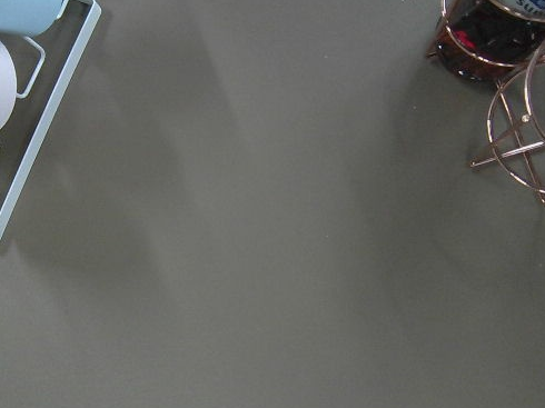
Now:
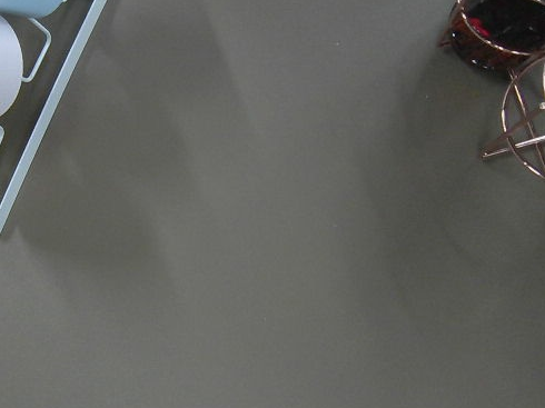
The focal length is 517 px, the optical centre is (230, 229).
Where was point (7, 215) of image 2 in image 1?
[3, 229]
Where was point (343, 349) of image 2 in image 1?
[336, 358]
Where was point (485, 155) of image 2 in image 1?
[473, 164]
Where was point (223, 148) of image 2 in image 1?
[215, 161]
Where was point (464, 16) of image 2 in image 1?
[449, 29]
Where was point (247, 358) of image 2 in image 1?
[242, 368]
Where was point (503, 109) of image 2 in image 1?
[488, 120]
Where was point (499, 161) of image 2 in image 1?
[488, 171]
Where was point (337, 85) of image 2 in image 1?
[327, 97]
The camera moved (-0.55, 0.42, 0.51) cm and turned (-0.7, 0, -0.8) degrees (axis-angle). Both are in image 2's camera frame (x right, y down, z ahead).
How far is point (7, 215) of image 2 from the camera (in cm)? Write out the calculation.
Match in image 1: (3, 229)
Lens distortion: small
Corrected for the turn = (3, 229) rotated by (0.7, 0, 0.8) degrees = (3, 220)
Parallax in y = 220 - 215 = 5 px, too small to triangulate
Depth by eye ≈ 42.6 cm
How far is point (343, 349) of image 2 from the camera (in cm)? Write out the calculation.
Match in image 1: (336, 358)
Lens distortion: small
Corrected for the turn = (336, 358) rotated by (0.7, 0, 0.8) degrees = (334, 353)
Parallax in x = 334 - 343 = -9 px, too small to triangulate
Depth by eye ≈ 37.7 cm
